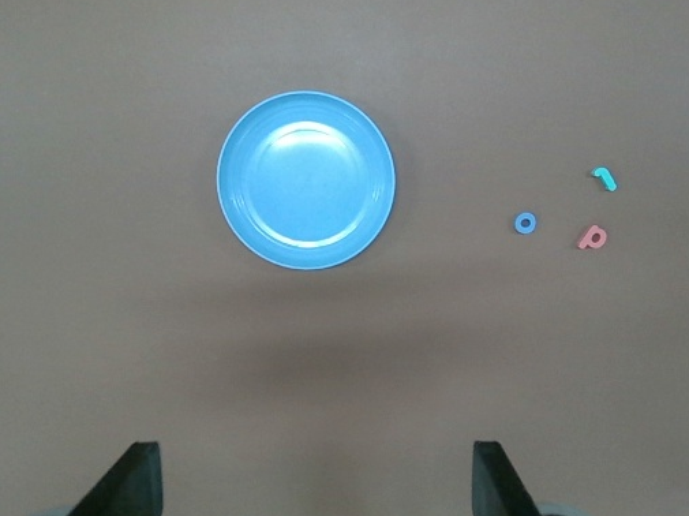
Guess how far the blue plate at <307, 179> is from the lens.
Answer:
~60.5 centimeters.
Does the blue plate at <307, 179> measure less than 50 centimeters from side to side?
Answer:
Yep.
